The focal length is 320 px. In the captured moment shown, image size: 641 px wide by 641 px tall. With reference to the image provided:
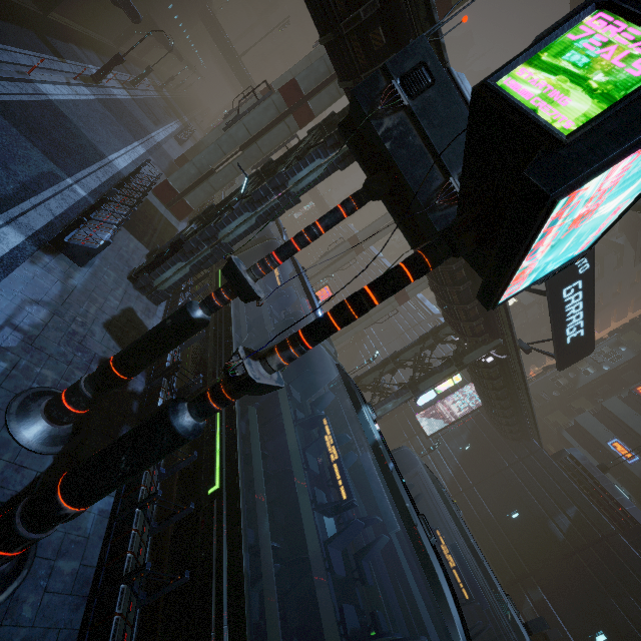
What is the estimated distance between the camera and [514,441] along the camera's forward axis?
25406 mm

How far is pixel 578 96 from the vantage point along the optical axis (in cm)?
220

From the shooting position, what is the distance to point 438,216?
5.02 meters

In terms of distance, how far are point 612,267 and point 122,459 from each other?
62.5 m

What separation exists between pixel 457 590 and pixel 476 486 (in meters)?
7.11

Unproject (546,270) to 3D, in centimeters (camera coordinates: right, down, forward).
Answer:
(288, -63, 409)

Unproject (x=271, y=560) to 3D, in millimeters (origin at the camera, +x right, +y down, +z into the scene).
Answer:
(-882, 4356, 5820)

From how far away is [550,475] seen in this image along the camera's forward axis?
2372 centimetres

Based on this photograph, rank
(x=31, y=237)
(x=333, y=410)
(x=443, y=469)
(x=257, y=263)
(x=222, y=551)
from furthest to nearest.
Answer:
1. (x=443, y=469)
2. (x=333, y=410)
3. (x=31, y=237)
4. (x=222, y=551)
5. (x=257, y=263)

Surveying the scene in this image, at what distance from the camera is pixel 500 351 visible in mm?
20281

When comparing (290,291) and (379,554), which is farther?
(290,291)

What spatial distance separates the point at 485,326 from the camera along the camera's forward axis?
17.1 meters

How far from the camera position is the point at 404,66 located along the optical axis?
4652 mm

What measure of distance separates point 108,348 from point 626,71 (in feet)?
35.0

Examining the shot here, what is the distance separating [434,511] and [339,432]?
1362 cm

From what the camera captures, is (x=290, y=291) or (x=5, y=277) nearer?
(x=5, y=277)

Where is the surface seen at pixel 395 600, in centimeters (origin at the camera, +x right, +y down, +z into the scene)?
(274, 1028, 1177)

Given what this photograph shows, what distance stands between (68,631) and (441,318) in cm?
3886

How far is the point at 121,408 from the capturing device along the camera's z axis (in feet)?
26.6

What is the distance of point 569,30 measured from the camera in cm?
235

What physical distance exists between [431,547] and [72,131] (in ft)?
66.0

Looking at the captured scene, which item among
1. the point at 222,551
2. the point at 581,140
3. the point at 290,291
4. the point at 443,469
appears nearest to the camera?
the point at 581,140

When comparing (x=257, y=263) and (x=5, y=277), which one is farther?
(x=5, y=277)
